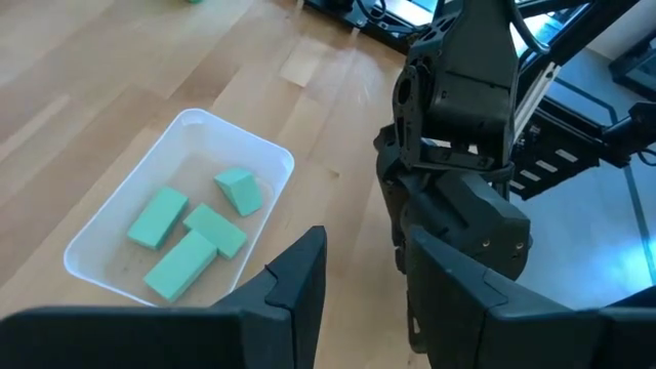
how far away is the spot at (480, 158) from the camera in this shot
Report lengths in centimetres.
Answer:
roughly 23.7 cm
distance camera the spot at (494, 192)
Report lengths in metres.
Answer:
roughly 0.203 m
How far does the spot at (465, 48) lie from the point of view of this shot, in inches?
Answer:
roughly 8.7 in
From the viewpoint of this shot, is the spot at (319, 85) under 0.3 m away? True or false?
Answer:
false
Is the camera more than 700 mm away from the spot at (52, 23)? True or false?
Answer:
false
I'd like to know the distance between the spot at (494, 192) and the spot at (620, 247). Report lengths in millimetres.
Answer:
roughly 2848 mm
